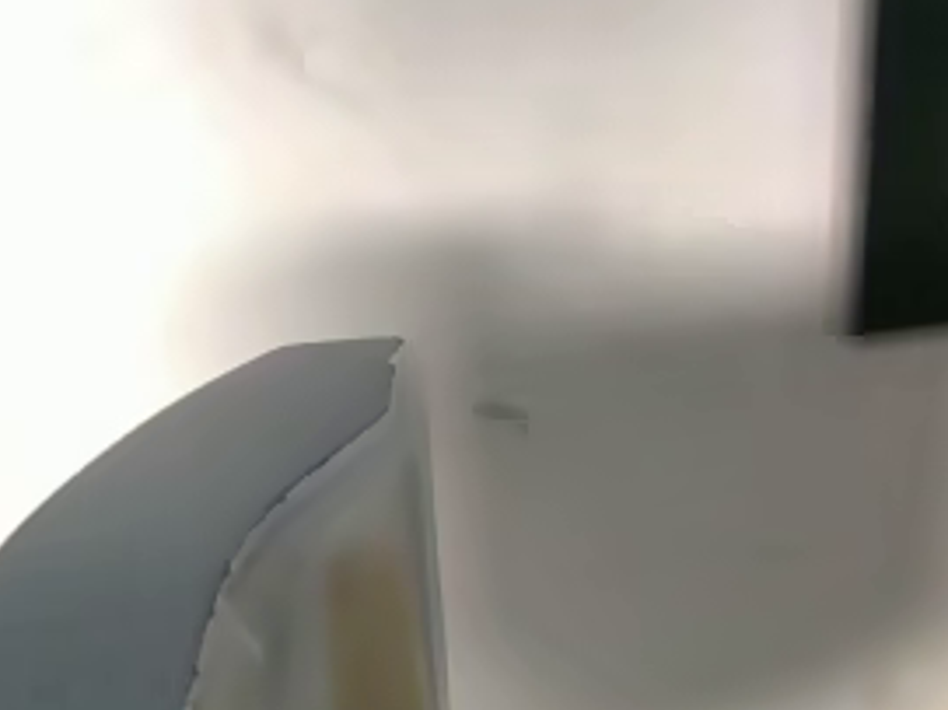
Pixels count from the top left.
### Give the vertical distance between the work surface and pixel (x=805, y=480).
0.0cm

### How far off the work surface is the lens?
18.2cm

